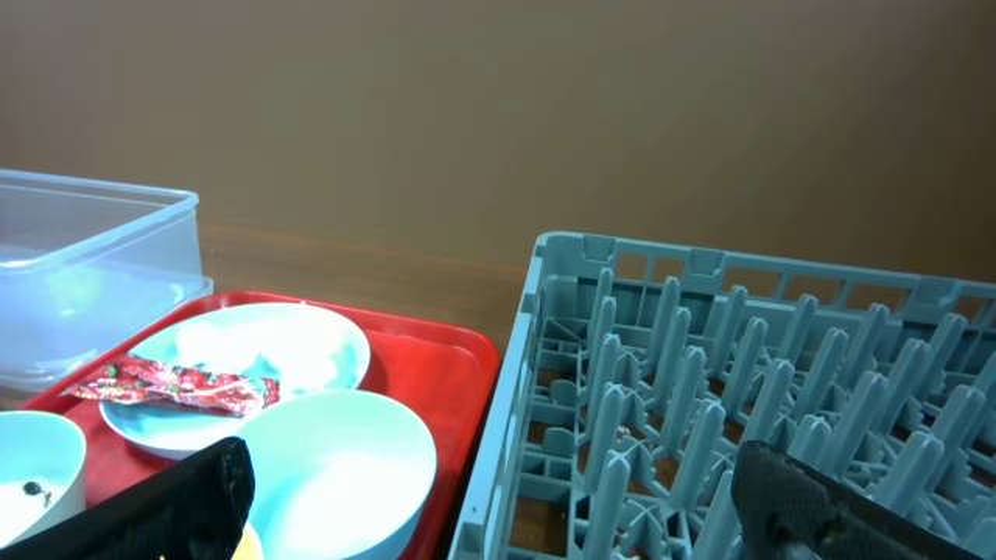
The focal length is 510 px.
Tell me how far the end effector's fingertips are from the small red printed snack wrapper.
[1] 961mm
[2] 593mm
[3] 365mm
3
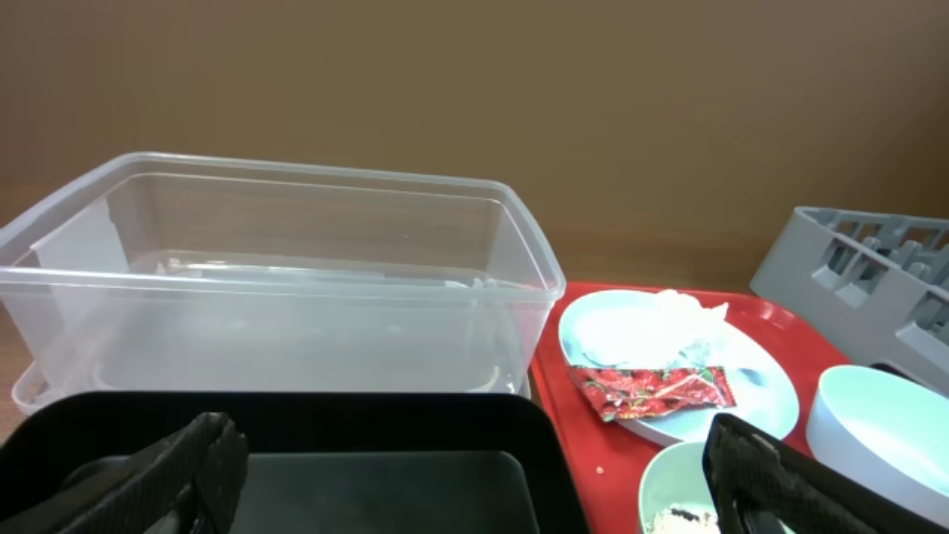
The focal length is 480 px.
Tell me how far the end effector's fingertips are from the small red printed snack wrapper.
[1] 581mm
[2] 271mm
2
